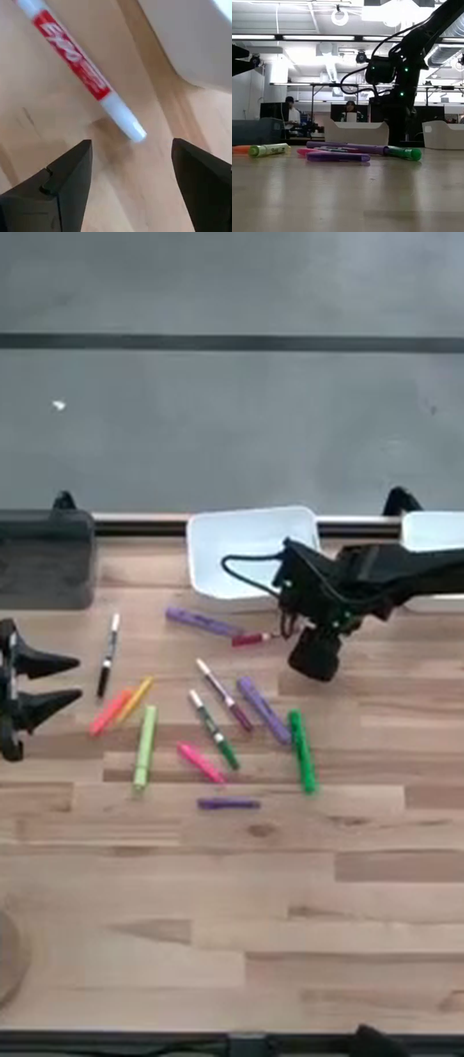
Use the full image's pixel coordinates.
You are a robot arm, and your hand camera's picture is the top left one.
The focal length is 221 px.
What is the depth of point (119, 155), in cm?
12.4
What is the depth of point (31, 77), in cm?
11.2
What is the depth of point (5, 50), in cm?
10.8
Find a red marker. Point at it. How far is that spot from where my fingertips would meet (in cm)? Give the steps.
Where the fingertips would meet: pixel (135, 147), depth ≈ 10.9 cm
Red marker: pixel (70, 58), depth ≈ 10.9 cm
Forward = object depth − fingertip depth = 10.9 − 10.9 = 0.0 cm
Right of the fingertips ≈ -3.2 cm
Down from the fingertips ≈ -4.4 cm
Total distance = √(forward² + right² + down²) = √(0.0² + (-3.2)² + (-4.4)²) = 5.4 cm
